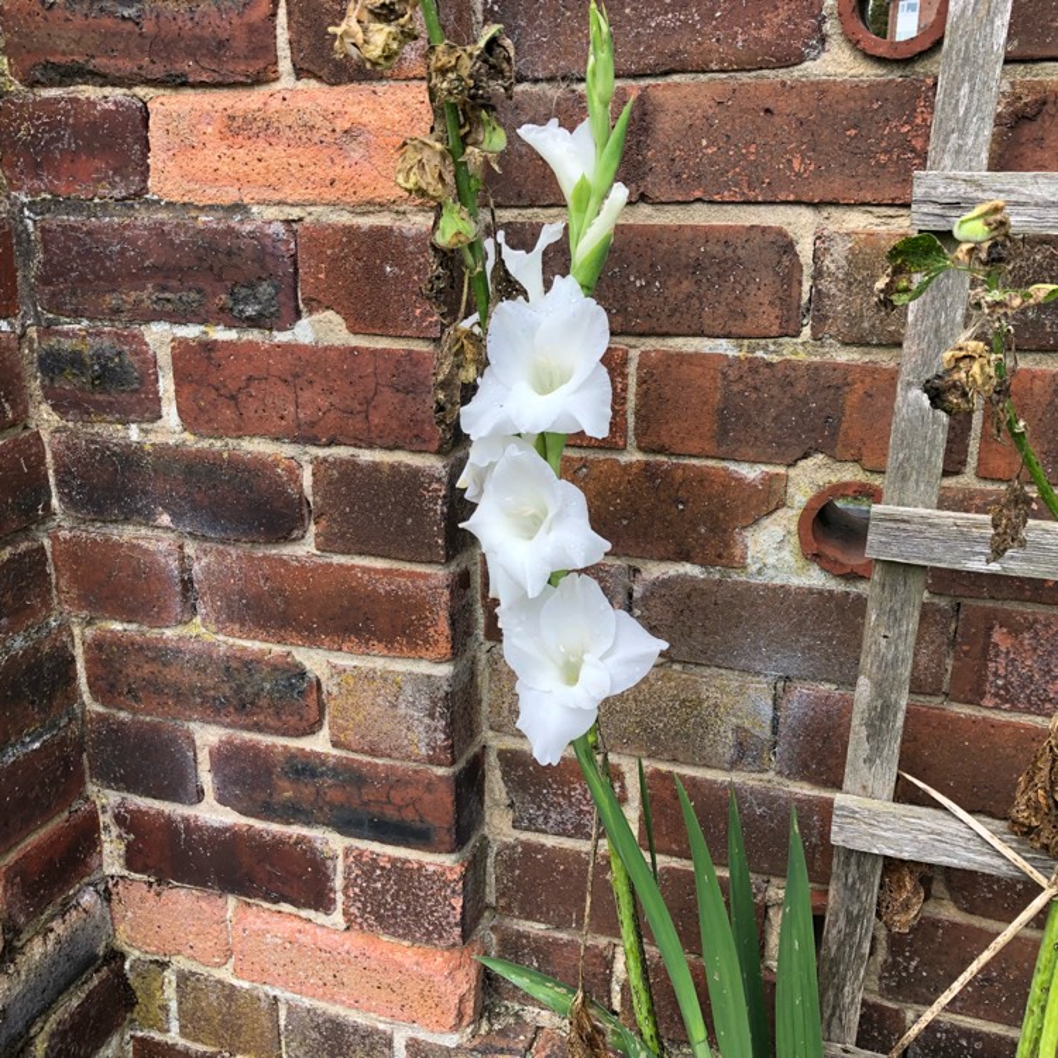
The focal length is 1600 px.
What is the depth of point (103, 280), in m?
1.158
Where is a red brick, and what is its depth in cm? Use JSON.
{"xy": [769, 409], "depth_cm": 108.2}
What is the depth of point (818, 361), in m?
1.065
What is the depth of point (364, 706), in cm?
117.9
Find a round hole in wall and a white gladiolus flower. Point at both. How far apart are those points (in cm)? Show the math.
Round hole in wall: pixel (838, 528), depth: about 112.3 cm
White gladiolus flower: pixel (570, 660), depth: about 95.5 cm
Difference in the image plane: about 20.8 cm
Depth difference = 112.3 - 95.5 = 16.8 cm
Total distance = sqrt(difference in the image plane^2 + depth difference^2) = sqrt(20.8^2 + 16.8^2) = 26.7 cm
